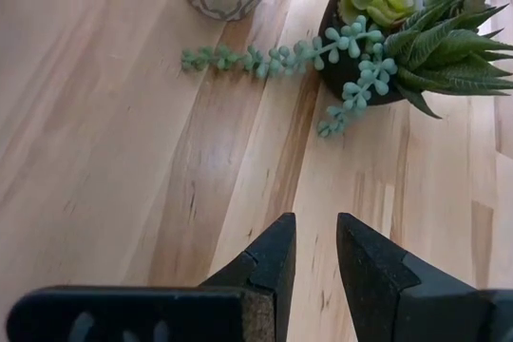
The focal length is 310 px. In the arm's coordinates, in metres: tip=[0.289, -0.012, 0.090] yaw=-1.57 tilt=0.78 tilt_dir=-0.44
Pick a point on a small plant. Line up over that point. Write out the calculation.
Small plant: at (434, 57)
Spot straight below the gripper: (246, 251)
Error right in the picture ≈ 0.089 m
Error up in the picture ≈ 0.112 m
Picture right, in the arm's axes = (cos(yaw), sin(yaw)) = (cos(-1.57), sin(-1.57)) = (0.001, -1.000)
Picture up, in the arm's axes = (-sin(yaw), cos(yaw)) = (1.000, 0.001)
Move = error right · picture right + error up · picture up = 0.089 · (0.001, -1.000) + 0.112 · (1.000, 0.001) = (0.112, -0.089) m
Target = tip + move = (0.289, -0.012) + (0.112, -0.089) = (0.401, -0.101) m
Distance to move = √(0.112² + (-0.089)²) = 0.143 m
Lined up already (within 0.02 m)? 0.143 ≥ 0.02, so no
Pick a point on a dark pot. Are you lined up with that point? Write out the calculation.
Dark pot: at (341, 72)
Spot straight below the gripper: (246, 251)
Error right in the picture ≈ 0.056 m
Error up in the picture ≈ 0.129 m
Picture right, in the arm's axes = (cos(yaw), sin(yaw)) = (cos(-1.57), sin(-1.57)) = (0.001, -1.000)
Picture up, in the arm's axes = (-sin(yaw), cos(yaw)) = (1.000, 0.001)
Move = error right · picture right + error up · picture up = 0.056 · (0.001, -1.000) + 0.129 · (1.000, 0.001) = (0.129, -0.056) m
Target = tip + move = (0.289, -0.012) + (0.129, -0.056) = (0.418, -0.068) m
Distance to move = √(0.129² + (-0.056)²) = 0.141 m
Lined up (within 0.02 m)? 0.141 ≥ 0.02, so no
